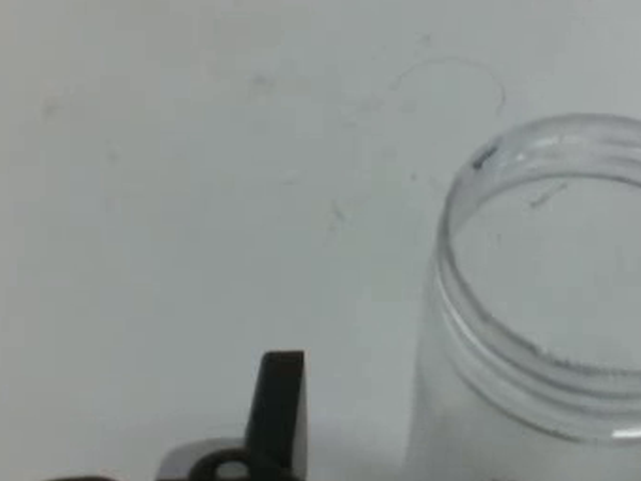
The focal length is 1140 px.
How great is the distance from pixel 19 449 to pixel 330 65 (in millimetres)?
209

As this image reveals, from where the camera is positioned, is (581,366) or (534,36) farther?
(534,36)

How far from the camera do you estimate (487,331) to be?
0.619 ft

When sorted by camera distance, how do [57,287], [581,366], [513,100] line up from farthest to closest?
[513,100] > [57,287] > [581,366]

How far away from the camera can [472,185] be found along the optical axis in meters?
0.208

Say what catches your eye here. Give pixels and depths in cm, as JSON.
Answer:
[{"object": "desk", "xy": [51, 87], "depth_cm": 48.2}]

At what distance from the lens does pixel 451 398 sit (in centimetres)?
20.9

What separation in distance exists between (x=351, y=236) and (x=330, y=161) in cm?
3.9

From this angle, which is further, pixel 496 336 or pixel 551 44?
pixel 551 44

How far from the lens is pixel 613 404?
0.186 metres

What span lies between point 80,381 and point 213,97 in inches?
5.62

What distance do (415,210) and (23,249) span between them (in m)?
0.147

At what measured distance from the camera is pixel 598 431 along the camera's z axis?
0.192m

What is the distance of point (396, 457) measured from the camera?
1.215 ft

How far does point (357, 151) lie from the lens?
457mm

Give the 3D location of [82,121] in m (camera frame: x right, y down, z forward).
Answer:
(-0.096, -0.048, 0.469)

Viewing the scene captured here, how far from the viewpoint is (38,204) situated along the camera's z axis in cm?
44.2

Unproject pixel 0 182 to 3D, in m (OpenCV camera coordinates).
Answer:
(-0.123, -0.023, 0.449)
